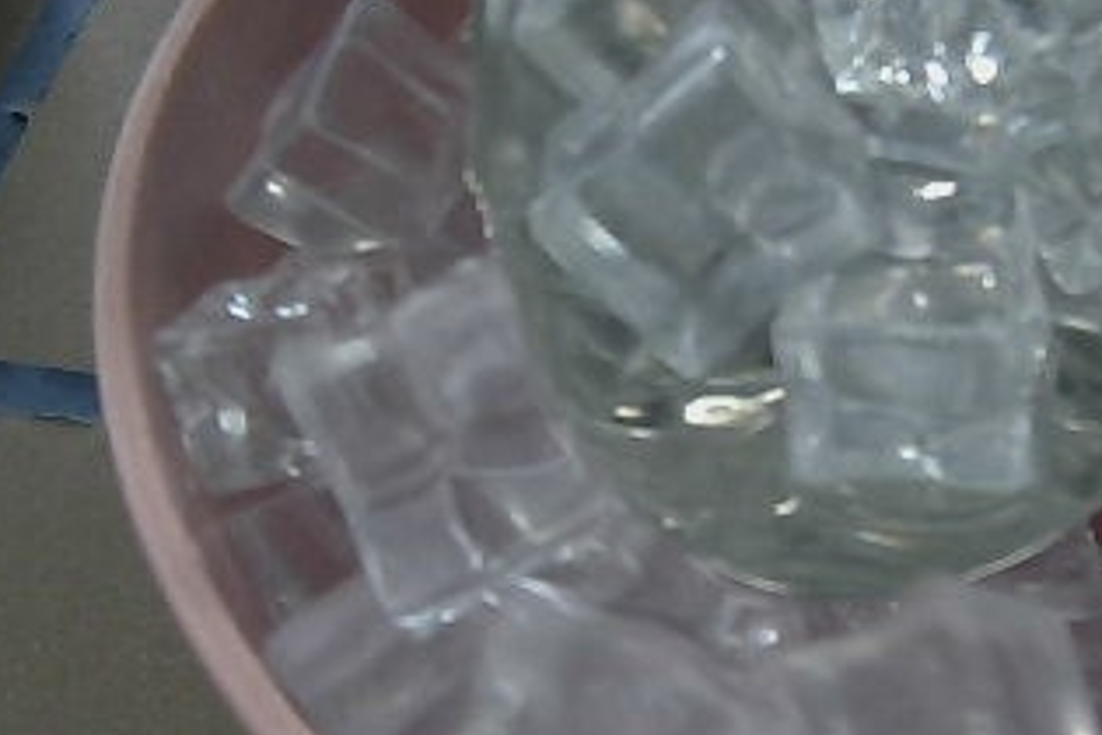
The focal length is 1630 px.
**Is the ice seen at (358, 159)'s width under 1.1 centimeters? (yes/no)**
No.

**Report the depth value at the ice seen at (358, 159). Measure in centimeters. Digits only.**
19.5

